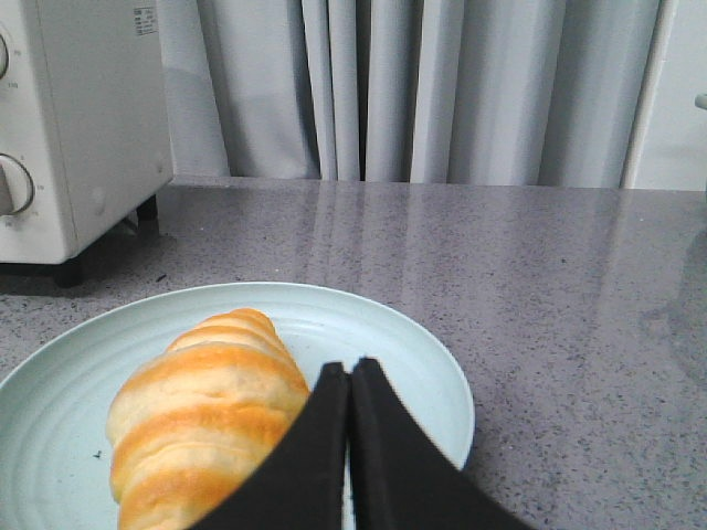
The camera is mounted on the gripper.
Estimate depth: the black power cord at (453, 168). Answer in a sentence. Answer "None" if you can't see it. None
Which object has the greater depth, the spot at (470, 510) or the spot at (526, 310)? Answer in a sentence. Of the spot at (470, 510) and the spot at (526, 310), the camera is farther from the spot at (526, 310).
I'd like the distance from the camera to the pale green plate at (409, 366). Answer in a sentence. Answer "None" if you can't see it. The pale green plate at (409, 366) is at a depth of 0.27 meters.
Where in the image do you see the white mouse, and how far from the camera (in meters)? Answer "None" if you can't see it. None
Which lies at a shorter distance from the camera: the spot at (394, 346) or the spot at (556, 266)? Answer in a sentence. The spot at (394, 346) and the spot at (556, 266) differ in depth, and the closer of them is the spot at (394, 346).
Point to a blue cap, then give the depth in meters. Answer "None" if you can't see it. None
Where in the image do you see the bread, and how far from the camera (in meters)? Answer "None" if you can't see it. (204, 414), 0.20 meters
